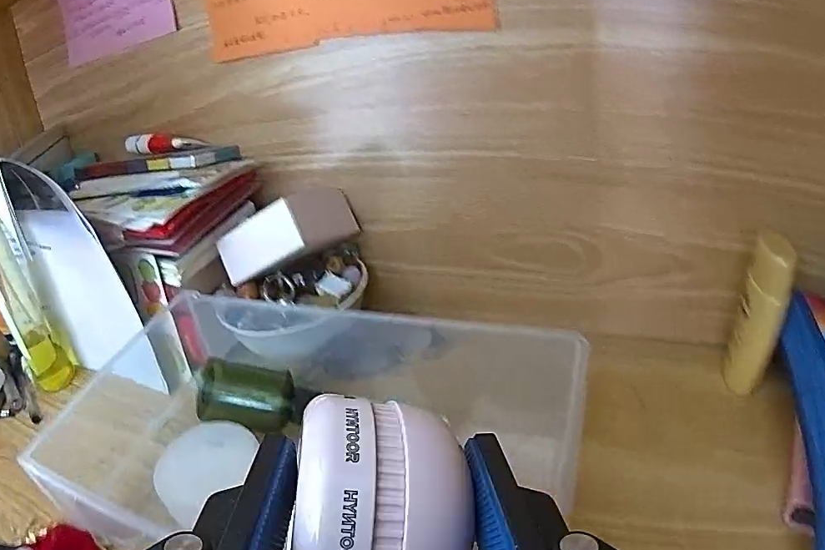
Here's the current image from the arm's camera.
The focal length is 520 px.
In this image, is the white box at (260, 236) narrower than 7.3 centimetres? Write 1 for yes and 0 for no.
1
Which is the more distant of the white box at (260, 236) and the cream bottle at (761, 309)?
the white box
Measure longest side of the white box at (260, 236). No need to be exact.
10 centimetres
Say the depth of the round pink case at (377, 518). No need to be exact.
9 centimetres
